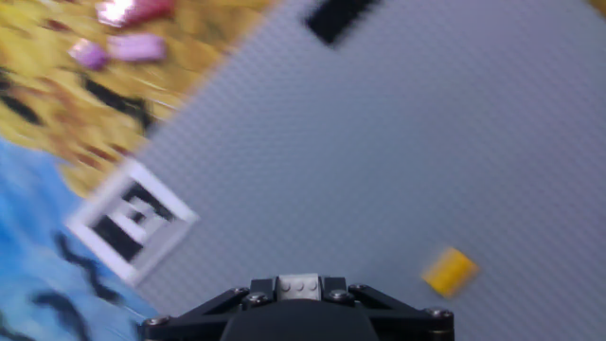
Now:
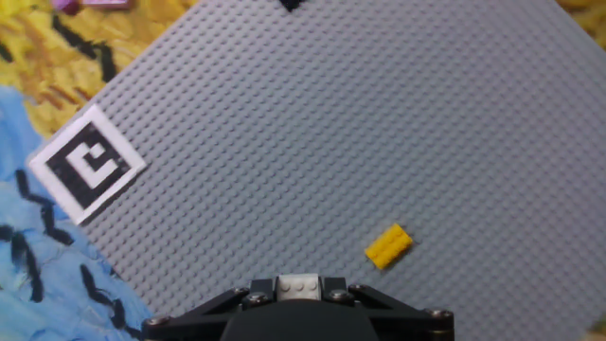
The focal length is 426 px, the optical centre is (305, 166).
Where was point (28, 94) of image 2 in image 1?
[62, 156]
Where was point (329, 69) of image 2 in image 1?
[379, 107]
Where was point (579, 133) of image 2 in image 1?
out of view
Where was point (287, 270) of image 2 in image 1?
hidden
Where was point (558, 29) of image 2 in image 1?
out of view
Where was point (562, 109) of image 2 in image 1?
out of view
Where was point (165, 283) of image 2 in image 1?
hidden
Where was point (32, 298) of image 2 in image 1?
out of view
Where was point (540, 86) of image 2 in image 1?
out of view
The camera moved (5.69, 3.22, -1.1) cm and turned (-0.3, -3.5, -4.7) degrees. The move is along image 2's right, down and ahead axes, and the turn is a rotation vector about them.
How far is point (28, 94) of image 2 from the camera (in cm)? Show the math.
Match in image 1: (62, 156)
Lens distortion: small
Corrected for the turn = (62, 156) rotated by (0.3, 3.5, 4.7) degrees = (97, 136)
Disparity in x = 97 - 28 = 69 px
Pixels from centre = 97 - 305 = -208 px
Depth = (focal length * move right - pixels from centre * move ahead) / disparity = (426 * 5.69 - (-208) * (-1.1)) / 69 = (2423.94 - 228.8) / 69 = 2195.14 / 69 = 31.8 cm
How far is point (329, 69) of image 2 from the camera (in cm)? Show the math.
Match in image 1: (379, 107)
Lens distortion: small
Corrected for the turn = (379, 107) rotated by (0.3, 3.5, 4.7) degrees = (411, 111)
Disparity in x = 411 - 329 = 82 px
Pixels from centre = 411 - 305 = 106 px
Depth = (focal length * move right - pixels from centre * move ahead) / disparity = (426 * 5.69 - 106 * (-1.1)) / 82 = (2423.94 - (-116.6)) / 82 = 2540.54 / 82 = 31.0 cm
